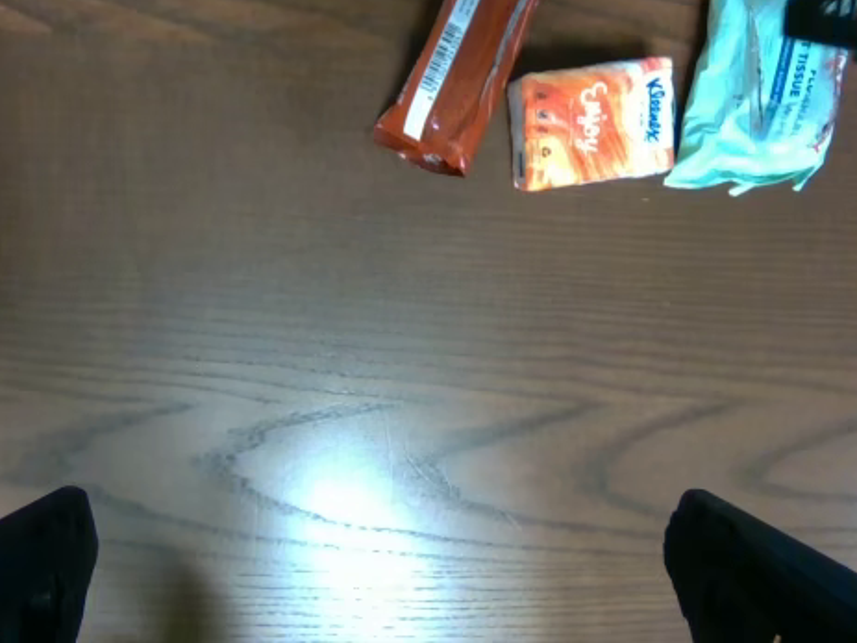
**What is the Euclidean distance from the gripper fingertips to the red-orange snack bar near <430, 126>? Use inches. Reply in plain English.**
About 8.9 inches straight-line.

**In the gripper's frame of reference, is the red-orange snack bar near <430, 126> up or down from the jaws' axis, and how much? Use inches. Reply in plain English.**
The gripper's vertical error to the red-orange snack bar near <430, 126>, expressed in its own frame, is 1.0 inches up.

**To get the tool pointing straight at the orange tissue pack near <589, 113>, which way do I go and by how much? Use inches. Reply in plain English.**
That's 3.8 inches right and 1.3 inches up.

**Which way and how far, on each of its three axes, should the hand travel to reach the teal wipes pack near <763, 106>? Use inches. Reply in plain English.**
Approximately 6.9 inches right, 1.4 inches up and 8.5 inches forward.

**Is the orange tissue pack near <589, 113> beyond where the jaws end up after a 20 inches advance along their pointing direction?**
no

